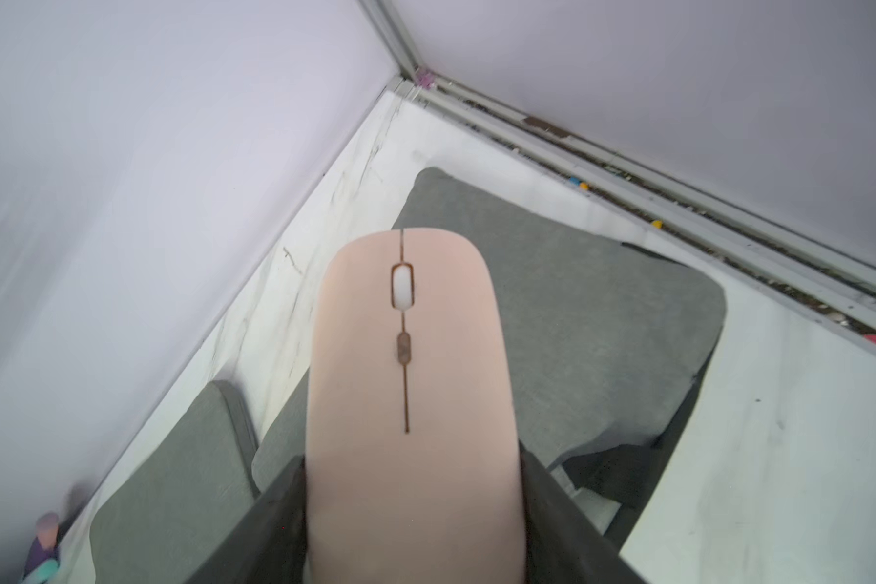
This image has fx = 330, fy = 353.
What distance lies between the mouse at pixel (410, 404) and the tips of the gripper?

From the end effector fingertips to the mouse at pixel (410, 404) it is 0.026 m.

